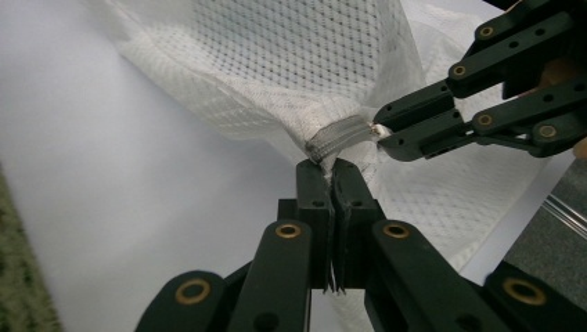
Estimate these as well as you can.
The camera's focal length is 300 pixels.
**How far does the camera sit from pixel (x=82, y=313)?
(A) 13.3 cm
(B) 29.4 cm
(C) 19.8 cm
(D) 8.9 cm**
A

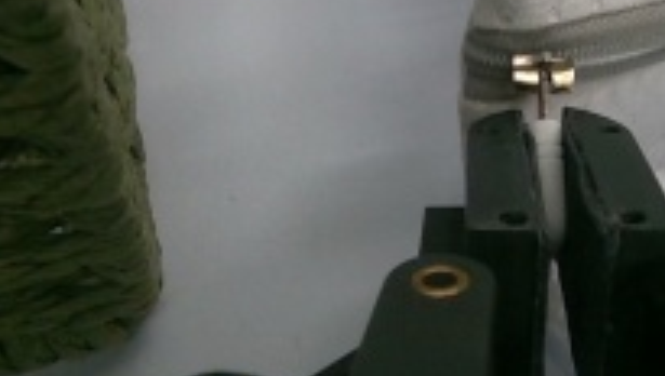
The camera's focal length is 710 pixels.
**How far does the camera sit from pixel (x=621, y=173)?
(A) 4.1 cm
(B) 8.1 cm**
B

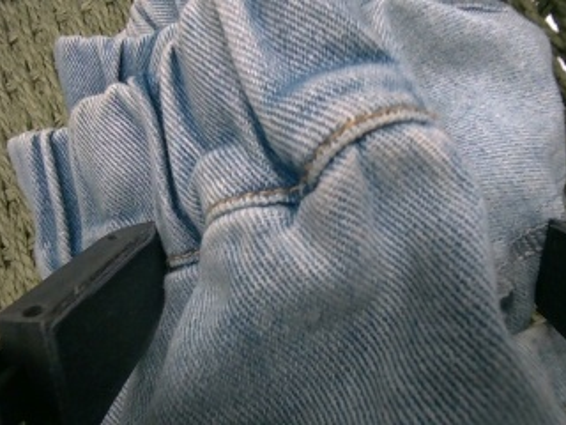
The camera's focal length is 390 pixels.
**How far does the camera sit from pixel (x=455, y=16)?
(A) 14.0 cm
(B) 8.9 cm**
B

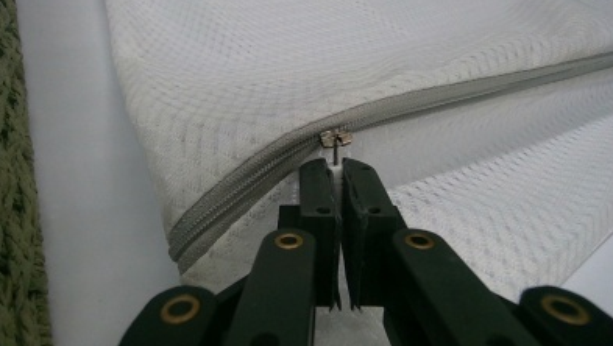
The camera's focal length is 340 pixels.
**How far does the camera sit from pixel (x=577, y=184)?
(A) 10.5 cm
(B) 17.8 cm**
B

